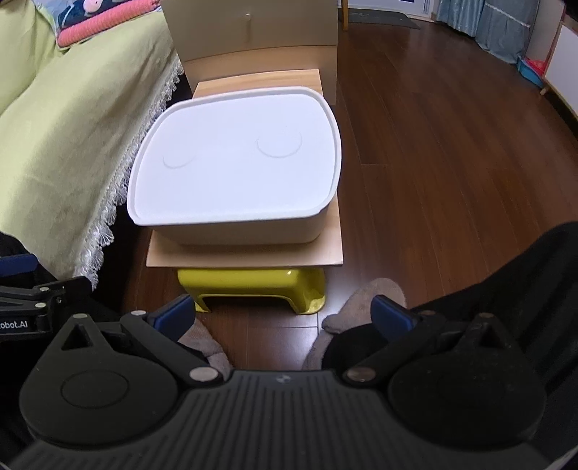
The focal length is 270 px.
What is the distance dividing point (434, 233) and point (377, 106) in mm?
534

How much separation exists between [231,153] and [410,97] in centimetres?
90.3

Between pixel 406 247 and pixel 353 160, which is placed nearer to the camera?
pixel 406 247

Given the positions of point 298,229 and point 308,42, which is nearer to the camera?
point 298,229

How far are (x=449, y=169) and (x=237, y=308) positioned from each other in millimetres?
736

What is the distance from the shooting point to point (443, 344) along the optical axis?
6.9 cm

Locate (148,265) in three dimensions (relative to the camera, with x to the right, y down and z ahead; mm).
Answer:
(-233, 60, 417)

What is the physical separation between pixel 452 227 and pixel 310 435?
0.73m

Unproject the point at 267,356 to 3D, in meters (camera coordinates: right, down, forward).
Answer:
(-0.033, 0.260, 0.505)

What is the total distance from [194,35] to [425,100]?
890mm

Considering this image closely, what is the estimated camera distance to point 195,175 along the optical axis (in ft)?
1.13

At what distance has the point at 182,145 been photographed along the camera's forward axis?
14.76 inches

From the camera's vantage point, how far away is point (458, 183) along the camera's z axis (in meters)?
0.68

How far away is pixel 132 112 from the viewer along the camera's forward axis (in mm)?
595

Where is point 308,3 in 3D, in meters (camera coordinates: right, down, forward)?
(0.056, -0.514, 0.439)

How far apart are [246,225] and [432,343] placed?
0.898 feet

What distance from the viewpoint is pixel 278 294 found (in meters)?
0.45

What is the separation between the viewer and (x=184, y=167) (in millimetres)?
355

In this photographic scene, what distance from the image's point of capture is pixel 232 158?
0.35 m

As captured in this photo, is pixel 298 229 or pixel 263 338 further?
pixel 263 338

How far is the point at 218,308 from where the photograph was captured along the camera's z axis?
0.56 metres

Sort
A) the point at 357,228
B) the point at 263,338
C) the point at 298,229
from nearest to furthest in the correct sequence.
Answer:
the point at 298,229 → the point at 263,338 → the point at 357,228

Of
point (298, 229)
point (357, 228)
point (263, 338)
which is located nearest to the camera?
point (298, 229)
